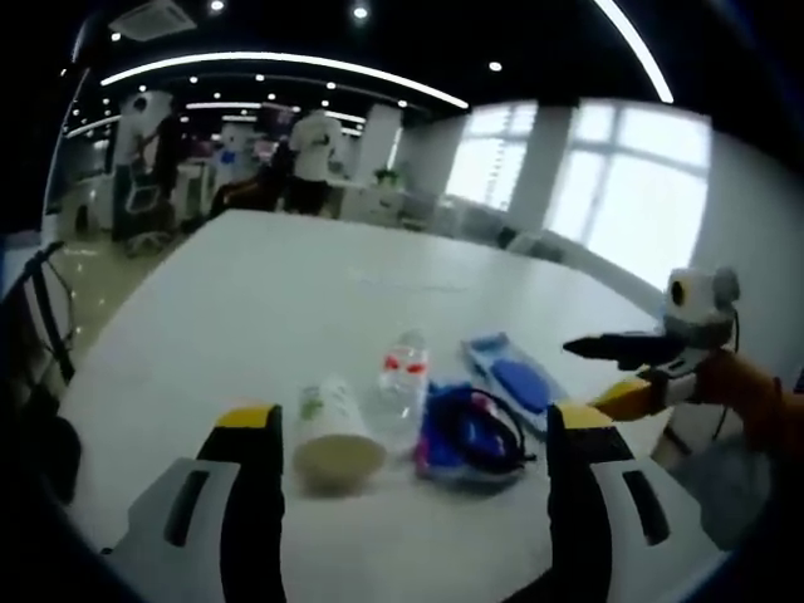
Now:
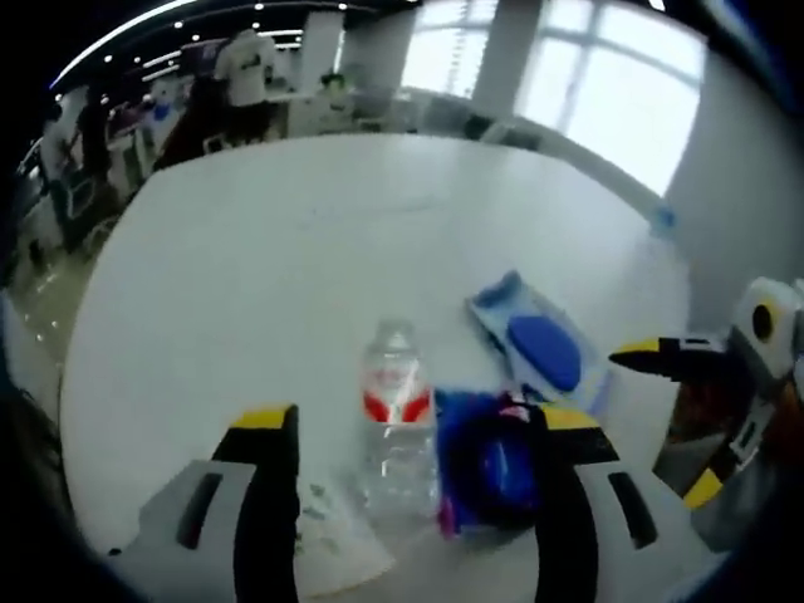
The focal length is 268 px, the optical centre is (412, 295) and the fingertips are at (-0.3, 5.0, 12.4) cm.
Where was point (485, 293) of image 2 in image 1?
[479, 341]
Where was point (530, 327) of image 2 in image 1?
[511, 368]
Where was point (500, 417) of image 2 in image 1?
[474, 403]
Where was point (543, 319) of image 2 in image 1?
[523, 366]
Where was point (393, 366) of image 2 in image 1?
[403, 357]
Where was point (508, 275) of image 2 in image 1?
[499, 334]
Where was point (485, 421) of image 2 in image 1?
[462, 400]
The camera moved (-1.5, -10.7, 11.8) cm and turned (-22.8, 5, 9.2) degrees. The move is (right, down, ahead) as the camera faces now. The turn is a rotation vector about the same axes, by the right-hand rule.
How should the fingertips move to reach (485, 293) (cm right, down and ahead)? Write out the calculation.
Match in image 1: (479, 341)
Lens distortion: small
Without the rotation = (479, 341) rotated by (22.8, -5, -9.2) degrees = (453, 224)
Parallax in y = 224 - 293 = -69 px
Pixels from centre = 224 - 295 = -71 px
Depth = (focal length * move down - pixels from centre * move ahead) / parallax = (268 * (-10.7) - (-71) * 11.8) / (-69) = (-2867.6 - (-837.8)) / (-69) = -2029.8 / (-69) = 29.4 cm
Right of the camera ~ 8.2 cm
Down from the camera ~ -0.2 cm
From the fingertips = (right, down, depth) - fingertips = (8.2, -0.2, 29.4) - (-0.3, 5.0, 12.4) = (8.5, -5.2, 17.0) cm
Is that point where the fingertips would close? no
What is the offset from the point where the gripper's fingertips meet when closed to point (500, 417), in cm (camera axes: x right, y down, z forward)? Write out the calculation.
Match in image 1: (474, 403)
Lens distortion: noticeable, but triangulation still works here
Without the rotation = (474, 403) rotated by (22.8, -5, -9.2) degrees = (453, 282)
Parallax in y = 282 - 417 = -135 px
Pixels from centre = 282 - 295 = -13 px
Depth = (focal length * move down - pixels from centre * move ahead) / parallax = (268 * (-10.7) - (-13) * 11.8) / (-135) = (-2867.6 - (-153.4)) / (-135) = -2714.2 / (-135) = 20.1 cm
Right of the camera ~ 7.4 cm
Down from the camera ~ 10.4 cm
From the fingertips = (right, down, depth) - fingertips = (7.4, 10.4, 20.1) - (-0.3, 5.0, 12.4) = (7.7, 5.4, 7.7) cm
Is that point where the fingertips would close? no
